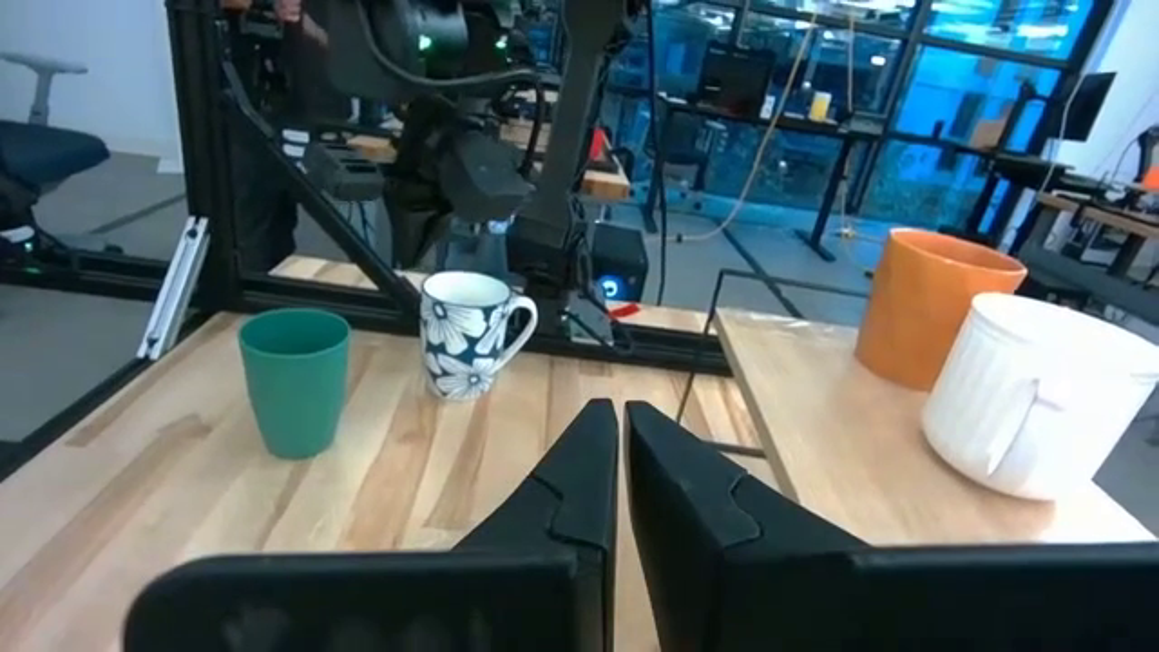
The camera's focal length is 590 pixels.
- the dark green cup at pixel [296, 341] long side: 4.7 inches.
